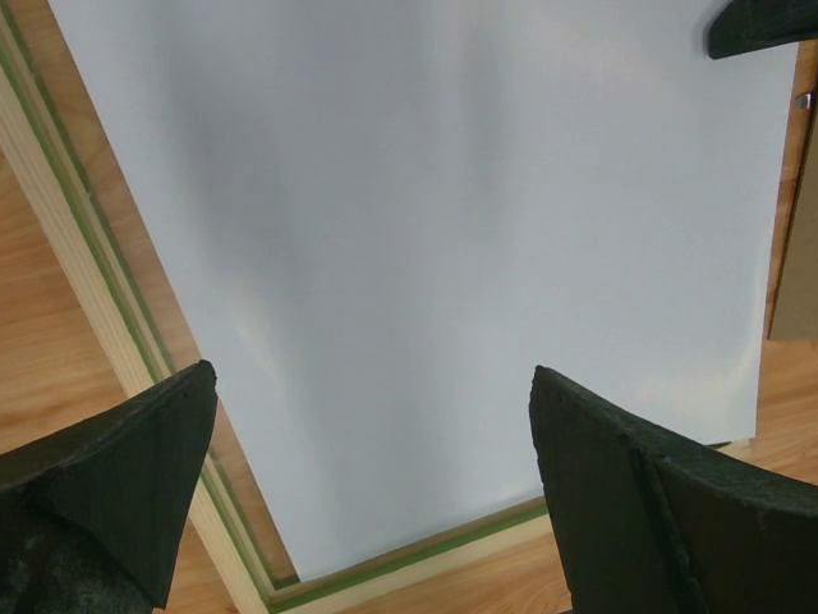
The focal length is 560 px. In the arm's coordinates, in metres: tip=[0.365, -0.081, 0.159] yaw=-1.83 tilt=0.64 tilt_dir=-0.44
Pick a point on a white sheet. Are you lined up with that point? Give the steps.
White sheet: at (454, 184)
Where the gripper would land, going straight down: (331, 272)
Offset right in the image ≈ 0.063 m
Offset up in the image ≈ 0.046 m
Image right, in the arm's axes = (cos(yaw), sin(yaw)) = (cos(-1.83), sin(-1.83)) = (-0.256, -0.967)
Image up, in the arm's axes = (-sin(yaw), cos(yaw)) = (0.967, -0.256)
Move = offset right × image right + offset up × image up = 0.063 × (-0.256, -0.967) + 0.046 × (0.967, -0.256) = (0.028, -0.073) m
Target = tip + move = (0.365, -0.081) + (0.028, -0.073) = (0.393, -0.154) m
Length of the move = √(0.028² + (-0.073)²) = 0.078 m
Lined up (within 0.02 m)? 0.078 ≥ 0.02, so no
